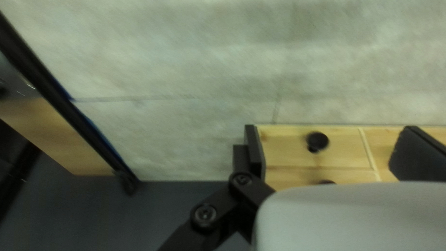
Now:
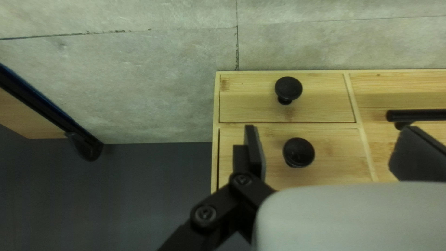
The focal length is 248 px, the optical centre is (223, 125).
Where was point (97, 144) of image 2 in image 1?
[136, 181]
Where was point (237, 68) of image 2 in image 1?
[272, 122]
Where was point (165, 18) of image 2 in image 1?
[226, 88]
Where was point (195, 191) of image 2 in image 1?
hidden
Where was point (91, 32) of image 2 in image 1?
[166, 96]
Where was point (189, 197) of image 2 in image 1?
hidden
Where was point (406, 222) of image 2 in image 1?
on the gripper
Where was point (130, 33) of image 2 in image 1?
[196, 97]
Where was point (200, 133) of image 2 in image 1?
hidden
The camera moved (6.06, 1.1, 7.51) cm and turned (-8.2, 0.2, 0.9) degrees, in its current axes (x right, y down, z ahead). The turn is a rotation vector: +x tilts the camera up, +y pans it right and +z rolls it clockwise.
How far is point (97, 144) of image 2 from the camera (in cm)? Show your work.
In image 1: (136, 181)
Lens distortion: small
With the camera's turn undone = (136, 181) rotated by (8.2, -0.2, -0.9) degrees = (138, 146)
Shift in x = 138 - 97 = 41 px
Pixels from centre = 138 - 223 = -85 px
Depth = (focal length · move right - pixels from centre · move ahead) / shift = (248 · 6.06 - (-85) · 7.51) / 41 = (1502.88 - (-638.35)) / 41 = 2141.23 / 41 = 52.2 cm
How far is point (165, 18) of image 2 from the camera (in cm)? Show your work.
In image 1: (226, 88)
Lens distortion: small
With the camera's turn undone = (226, 88) rotated by (8.2, -0.2, -0.9) degrees = (224, 51)
Shift in x = 224 - 165 = 59 px
Pixels from centre = 224 - 223 = 1 px
Depth = (focal length · move right - pixels from centre · move ahead) / shift = (248 · 6.06 - 1 · 7.51) / 59 = (1502.88 - 7.51) / 59 = 1495.37 / 59 = 25.3 cm
